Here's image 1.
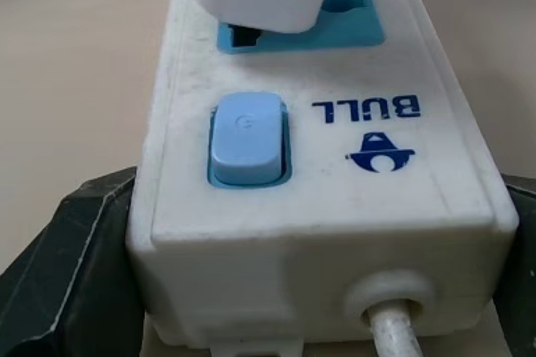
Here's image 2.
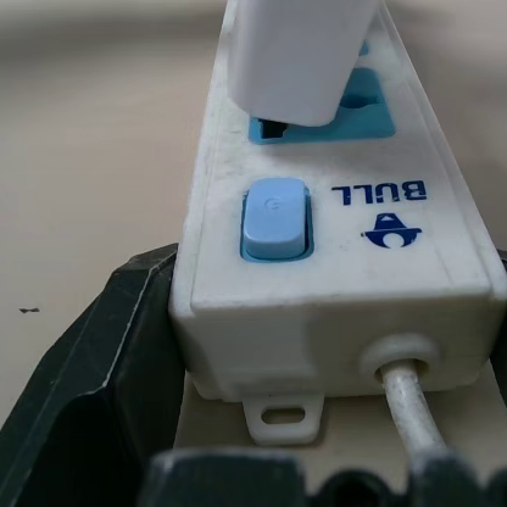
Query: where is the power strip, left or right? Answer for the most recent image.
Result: Right.
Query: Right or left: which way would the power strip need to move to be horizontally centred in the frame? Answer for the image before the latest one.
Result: Left.
